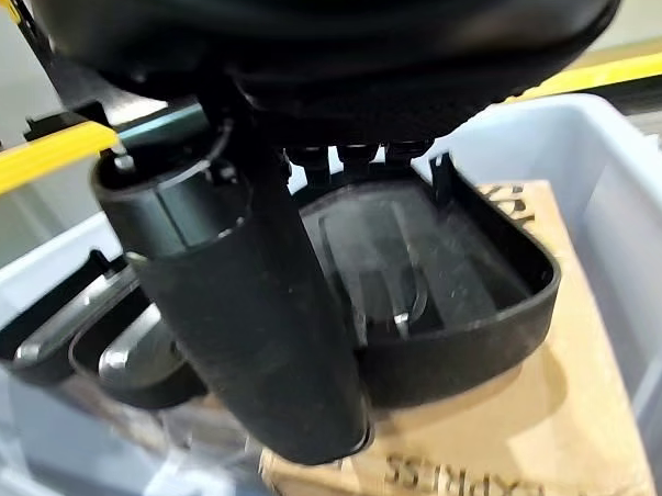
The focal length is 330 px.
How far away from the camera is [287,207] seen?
0.218ft

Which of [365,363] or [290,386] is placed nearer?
[290,386]

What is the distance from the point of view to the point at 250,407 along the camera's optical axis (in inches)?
2.78

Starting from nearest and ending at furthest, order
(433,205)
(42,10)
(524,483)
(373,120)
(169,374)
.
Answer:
(42,10), (373,120), (524,483), (169,374), (433,205)

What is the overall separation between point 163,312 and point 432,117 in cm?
6.5

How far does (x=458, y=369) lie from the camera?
0.350 ft

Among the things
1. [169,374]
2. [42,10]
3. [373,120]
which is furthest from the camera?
[169,374]

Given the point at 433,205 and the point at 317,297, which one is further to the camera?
the point at 433,205

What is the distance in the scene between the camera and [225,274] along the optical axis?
0.057 meters

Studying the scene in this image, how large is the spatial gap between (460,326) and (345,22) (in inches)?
3.58

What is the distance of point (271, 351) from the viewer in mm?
65

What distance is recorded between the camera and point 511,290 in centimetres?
13.7

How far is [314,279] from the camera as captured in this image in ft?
0.237

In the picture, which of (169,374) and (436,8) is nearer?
(436,8)

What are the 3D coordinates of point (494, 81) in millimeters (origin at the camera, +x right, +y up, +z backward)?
(27, 28, -58)

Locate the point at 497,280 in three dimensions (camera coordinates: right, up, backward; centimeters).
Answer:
(7.2, -1.4, -14.5)

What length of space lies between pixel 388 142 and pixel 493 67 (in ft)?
0.091

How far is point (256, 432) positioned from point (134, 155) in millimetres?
66

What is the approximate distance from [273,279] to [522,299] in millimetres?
110

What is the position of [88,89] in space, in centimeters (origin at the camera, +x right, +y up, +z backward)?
(-3.7, 2.4, -5.1)

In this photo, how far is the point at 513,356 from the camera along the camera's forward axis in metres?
0.112

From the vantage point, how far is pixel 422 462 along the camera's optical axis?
107 mm
